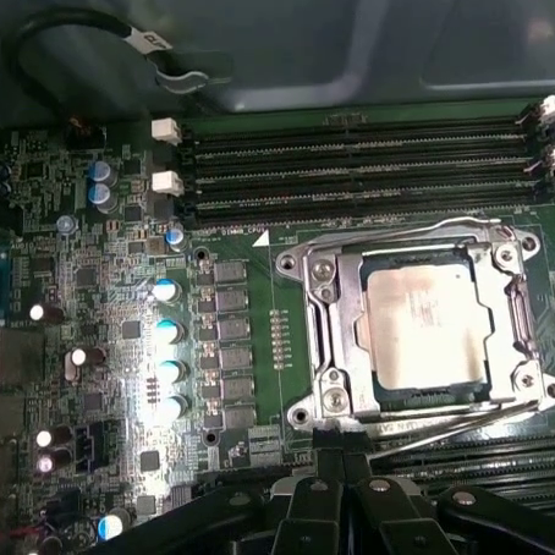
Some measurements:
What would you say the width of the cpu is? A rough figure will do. The real-world width of the cpu is close to 5 cm.
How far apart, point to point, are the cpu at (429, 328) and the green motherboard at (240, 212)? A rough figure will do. The cpu and the green motherboard are 8 cm apart.
